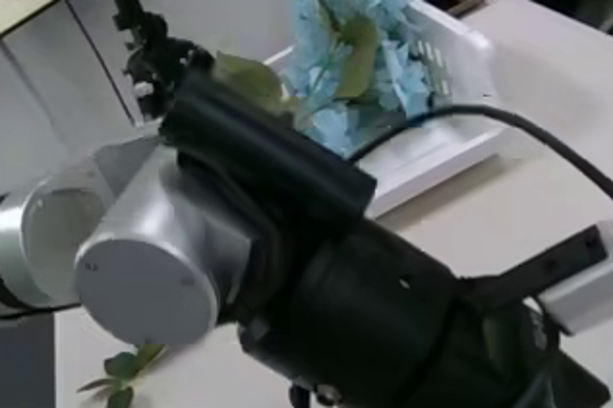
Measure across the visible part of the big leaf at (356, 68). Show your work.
Real size: about 9.2 cm
Endpoints: (355, 98), (360, 15)
Size in the image = sqrt((360 - 355)^2 + (98 - 15)^2) = 83 px
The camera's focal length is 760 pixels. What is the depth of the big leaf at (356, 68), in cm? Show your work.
Distance from the camera = focal length * real size / size in the image = 760 * 9.2 / 83 = 84.2 cm
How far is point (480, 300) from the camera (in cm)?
34.9
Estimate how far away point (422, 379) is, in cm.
33.4
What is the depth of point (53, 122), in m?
2.498
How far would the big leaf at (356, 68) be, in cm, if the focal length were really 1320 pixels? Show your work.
Distance from the camera = focal length * real size / size in the image = 1320 * 9.2 / 83 = 146.3 cm
